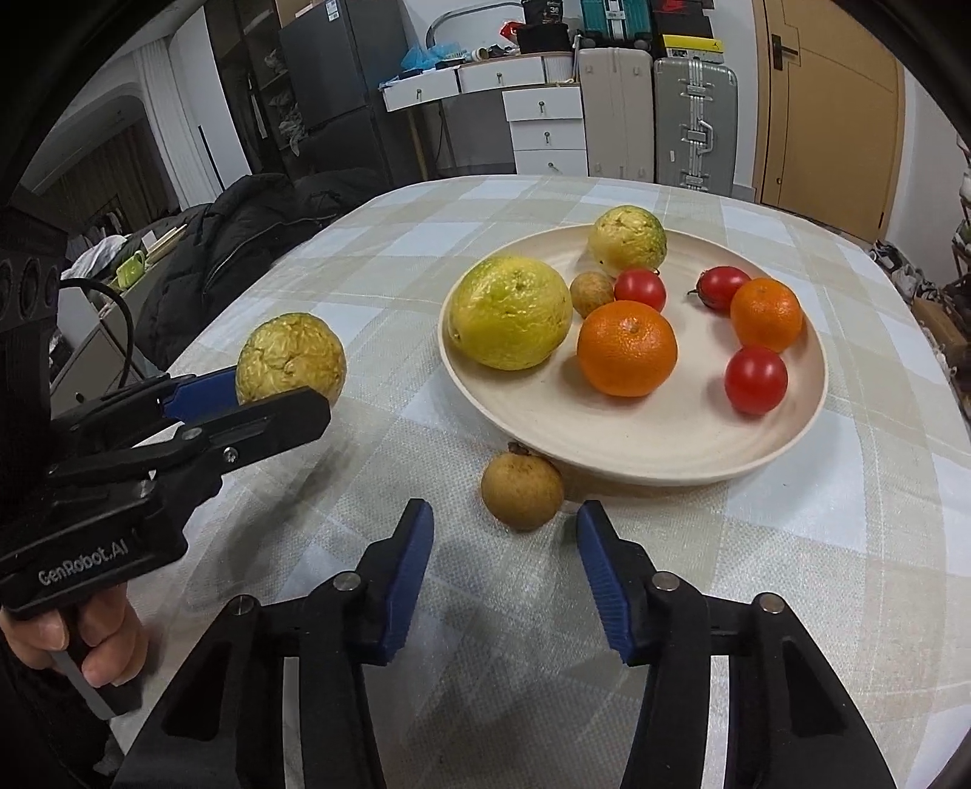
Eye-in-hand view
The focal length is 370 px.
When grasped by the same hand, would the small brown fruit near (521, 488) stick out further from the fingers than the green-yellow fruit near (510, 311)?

no

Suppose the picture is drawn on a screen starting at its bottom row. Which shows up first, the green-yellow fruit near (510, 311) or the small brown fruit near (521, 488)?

the small brown fruit

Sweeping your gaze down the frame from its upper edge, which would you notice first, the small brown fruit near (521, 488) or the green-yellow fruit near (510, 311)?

the green-yellow fruit

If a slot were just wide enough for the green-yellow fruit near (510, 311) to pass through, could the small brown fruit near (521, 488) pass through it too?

yes

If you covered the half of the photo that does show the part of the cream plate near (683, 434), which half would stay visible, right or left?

left

